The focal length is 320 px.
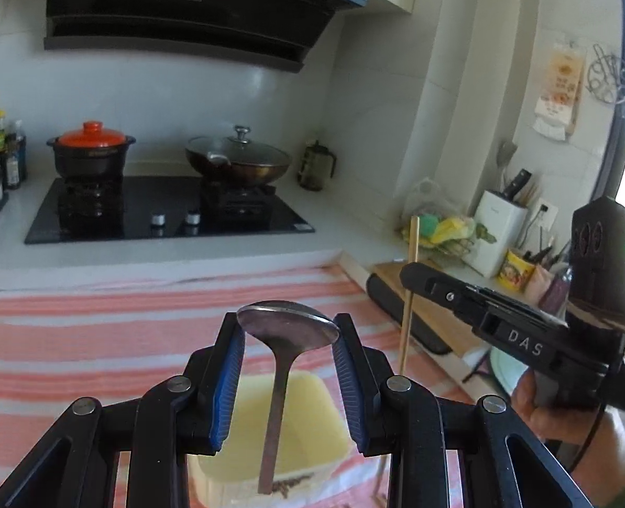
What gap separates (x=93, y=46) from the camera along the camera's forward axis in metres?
0.637

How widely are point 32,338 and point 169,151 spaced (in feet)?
2.708

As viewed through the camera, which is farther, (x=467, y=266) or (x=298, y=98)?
(x=298, y=98)

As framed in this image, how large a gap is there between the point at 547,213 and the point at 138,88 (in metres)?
1.400

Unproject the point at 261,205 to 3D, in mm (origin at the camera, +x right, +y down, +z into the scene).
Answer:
(-149, -141, 930)

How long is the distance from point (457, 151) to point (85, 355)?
1.129 meters

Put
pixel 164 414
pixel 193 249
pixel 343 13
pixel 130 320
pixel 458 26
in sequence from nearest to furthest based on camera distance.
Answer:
1. pixel 164 414
2. pixel 130 320
3. pixel 193 249
4. pixel 458 26
5. pixel 343 13

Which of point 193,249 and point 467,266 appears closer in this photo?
point 193,249

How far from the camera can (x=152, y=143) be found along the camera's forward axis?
0.974m

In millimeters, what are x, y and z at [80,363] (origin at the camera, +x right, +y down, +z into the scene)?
(-354, 176, 387)

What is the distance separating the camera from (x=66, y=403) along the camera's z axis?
32.1cm

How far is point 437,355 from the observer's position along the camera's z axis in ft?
1.967

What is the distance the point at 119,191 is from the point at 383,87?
88.4 centimetres

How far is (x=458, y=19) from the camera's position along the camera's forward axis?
75.7 centimetres

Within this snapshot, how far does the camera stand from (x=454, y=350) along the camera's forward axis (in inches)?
22.46

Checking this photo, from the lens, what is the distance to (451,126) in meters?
0.965

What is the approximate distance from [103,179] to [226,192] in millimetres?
345

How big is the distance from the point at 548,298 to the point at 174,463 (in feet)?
3.537

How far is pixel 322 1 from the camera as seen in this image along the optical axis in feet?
2.474

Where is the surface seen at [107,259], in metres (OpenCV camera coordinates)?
(-0.405, 0.015, 0.549)

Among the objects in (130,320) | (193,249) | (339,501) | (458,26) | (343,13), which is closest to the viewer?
(339,501)

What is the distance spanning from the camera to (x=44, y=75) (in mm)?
635

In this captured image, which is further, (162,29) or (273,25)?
(273,25)
